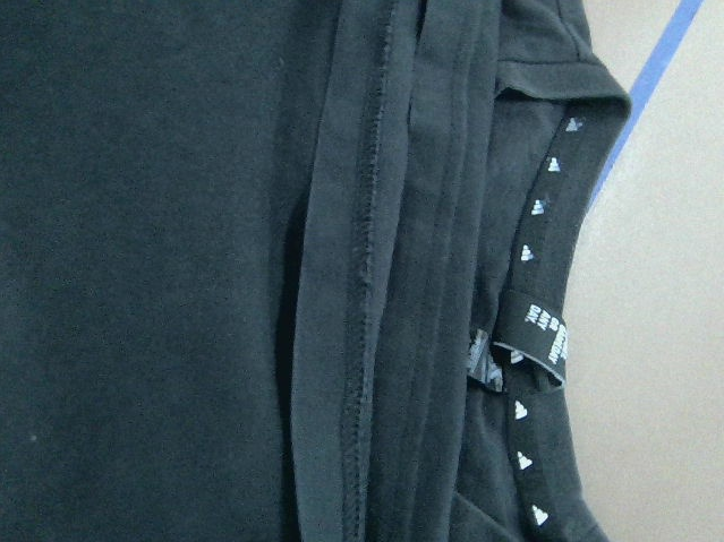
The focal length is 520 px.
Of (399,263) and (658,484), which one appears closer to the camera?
(399,263)

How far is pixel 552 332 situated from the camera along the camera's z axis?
0.187 meters

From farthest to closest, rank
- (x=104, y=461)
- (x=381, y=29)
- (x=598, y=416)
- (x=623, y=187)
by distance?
1. (x=623, y=187)
2. (x=598, y=416)
3. (x=381, y=29)
4. (x=104, y=461)

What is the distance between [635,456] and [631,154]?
0.127 metres

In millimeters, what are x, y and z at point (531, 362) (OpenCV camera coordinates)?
(61, 33, 189)

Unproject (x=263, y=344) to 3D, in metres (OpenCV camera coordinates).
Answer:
(-0.030, 0.022, 0.159)

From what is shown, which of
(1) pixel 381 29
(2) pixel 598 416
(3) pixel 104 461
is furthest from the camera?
(2) pixel 598 416

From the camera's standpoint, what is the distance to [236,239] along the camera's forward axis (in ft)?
0.527

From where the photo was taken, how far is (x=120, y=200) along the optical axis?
154 mm

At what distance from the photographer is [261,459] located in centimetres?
15.3

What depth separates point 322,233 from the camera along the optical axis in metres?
0.169

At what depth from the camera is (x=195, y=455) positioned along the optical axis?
14.9cm

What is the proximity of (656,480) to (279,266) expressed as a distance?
6.76 inches

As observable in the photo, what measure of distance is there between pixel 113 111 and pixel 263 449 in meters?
0.111

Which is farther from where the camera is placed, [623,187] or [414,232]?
[623,187]

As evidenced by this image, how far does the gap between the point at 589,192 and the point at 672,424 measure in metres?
0.101

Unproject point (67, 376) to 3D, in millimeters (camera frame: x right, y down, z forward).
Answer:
(-80, 28, 141)

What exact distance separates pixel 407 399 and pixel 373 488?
0.029 m

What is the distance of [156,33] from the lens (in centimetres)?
16.4

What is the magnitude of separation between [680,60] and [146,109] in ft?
0.780

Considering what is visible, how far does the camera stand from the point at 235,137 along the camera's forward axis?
0.541ft

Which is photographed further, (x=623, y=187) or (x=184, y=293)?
(x=623, y=187)

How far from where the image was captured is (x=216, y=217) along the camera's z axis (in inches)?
6.29
